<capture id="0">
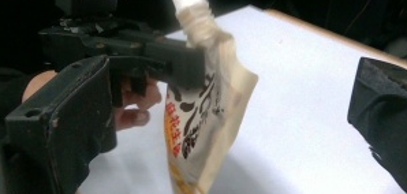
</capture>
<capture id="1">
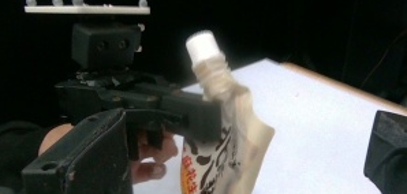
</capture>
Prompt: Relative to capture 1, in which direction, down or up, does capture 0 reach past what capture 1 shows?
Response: down

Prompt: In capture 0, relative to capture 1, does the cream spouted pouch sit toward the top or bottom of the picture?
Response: top

